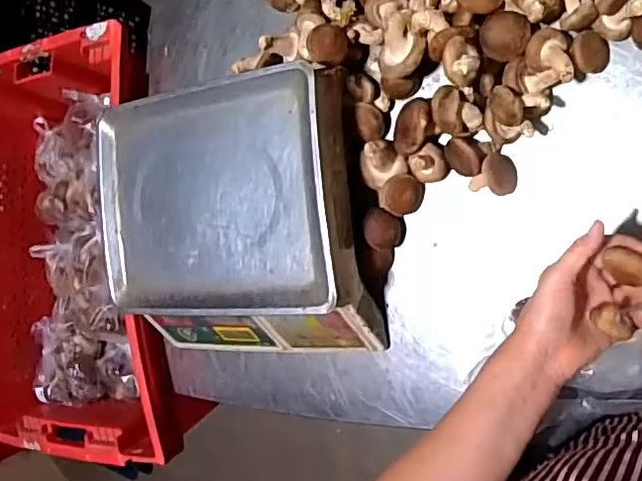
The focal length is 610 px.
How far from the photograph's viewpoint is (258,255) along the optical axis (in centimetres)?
64.6

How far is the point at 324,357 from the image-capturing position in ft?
2.418

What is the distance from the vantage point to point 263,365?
783 millimetres

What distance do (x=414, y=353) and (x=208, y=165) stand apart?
1.006 ft

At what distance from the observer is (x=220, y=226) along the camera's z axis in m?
0.670

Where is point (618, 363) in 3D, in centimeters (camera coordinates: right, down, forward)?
(26.3, 12.0, 50.6)

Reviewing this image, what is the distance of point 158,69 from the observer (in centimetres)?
84.6

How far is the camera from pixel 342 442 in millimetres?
1721

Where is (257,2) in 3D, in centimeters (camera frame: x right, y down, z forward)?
(-9.9, -29.3, 75.1)

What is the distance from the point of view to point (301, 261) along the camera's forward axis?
62.1cm

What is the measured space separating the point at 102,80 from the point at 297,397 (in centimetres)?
63.8

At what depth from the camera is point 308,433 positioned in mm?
1716

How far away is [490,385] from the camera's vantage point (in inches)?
18.01

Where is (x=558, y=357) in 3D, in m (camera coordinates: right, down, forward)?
(0.180, 0.095, 0.448)
